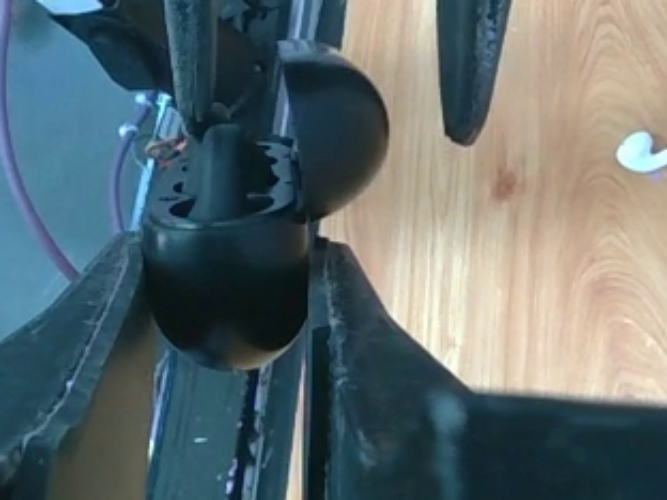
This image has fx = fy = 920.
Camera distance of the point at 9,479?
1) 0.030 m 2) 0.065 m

2

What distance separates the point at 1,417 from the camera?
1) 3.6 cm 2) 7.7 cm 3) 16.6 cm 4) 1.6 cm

2

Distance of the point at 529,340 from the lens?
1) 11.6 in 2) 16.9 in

2

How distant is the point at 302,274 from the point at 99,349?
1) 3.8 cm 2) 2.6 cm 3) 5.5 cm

1

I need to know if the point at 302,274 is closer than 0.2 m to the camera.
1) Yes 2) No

1

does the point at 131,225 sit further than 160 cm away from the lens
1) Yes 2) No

2

